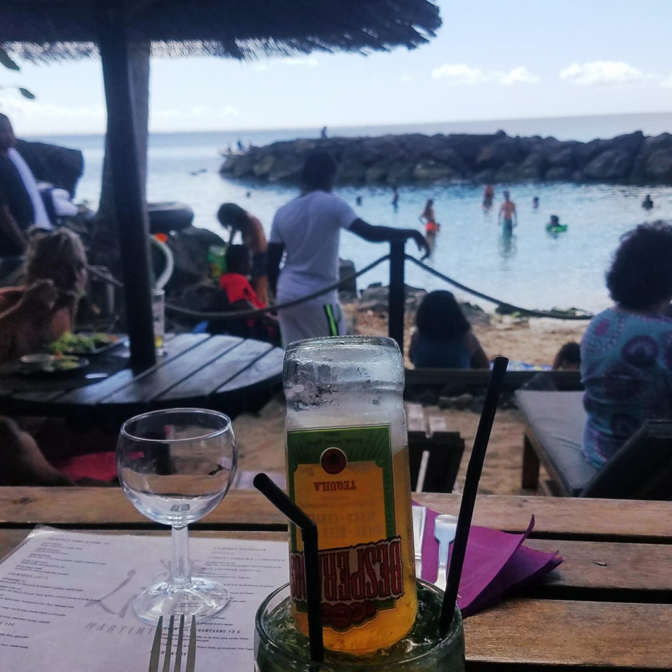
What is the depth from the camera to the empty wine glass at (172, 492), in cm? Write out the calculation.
Opposite edges: (173, 409), (197, 619)
Actual span across the line of sight ≈ 16.0 cm
Span in pixels = √((197 - 173)² + (619 - 409)²) = 211 px
Focal length ≈ 900 px
Distance = focal length × actual span / span in pixels = 900 × 16.0 / 211 = 68.2 cm
